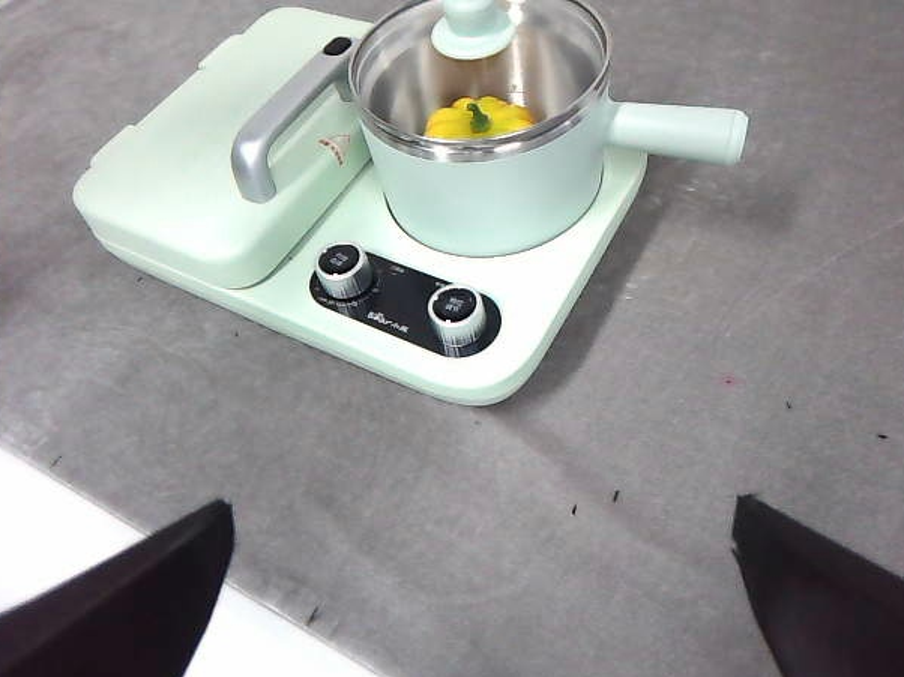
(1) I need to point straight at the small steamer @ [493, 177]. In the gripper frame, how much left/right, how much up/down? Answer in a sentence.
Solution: Aligning the claw with the small steamer @ [493, 177] in the gripper's own frame takes 0.6 cm right and 2.8 cm up.
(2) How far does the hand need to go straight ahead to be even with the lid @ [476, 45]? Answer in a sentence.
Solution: Moving straight along its axis, the tool tip reaches the level of the lid @ [476, 45] after 31.8 cm.
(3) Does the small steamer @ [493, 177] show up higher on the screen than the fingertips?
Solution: Yes.
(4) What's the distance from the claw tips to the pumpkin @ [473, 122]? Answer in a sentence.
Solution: The distance separating the pumpkin @ [473, 122] from the fingertips is 35.6 cm.
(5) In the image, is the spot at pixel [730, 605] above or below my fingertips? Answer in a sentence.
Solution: The spot at pixel [730, 605] appears below the fingertips in the image.
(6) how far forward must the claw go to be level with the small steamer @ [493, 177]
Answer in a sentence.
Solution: Moving straight along its axis, the tool tip reaches the level of the small steamer @ [493, 177] after 29.3 cm.
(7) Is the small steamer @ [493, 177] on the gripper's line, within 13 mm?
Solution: No
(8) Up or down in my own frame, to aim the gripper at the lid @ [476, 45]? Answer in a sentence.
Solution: For pointing at the lid @ [476, 45], the required vertical shift in the gripper frame is up.
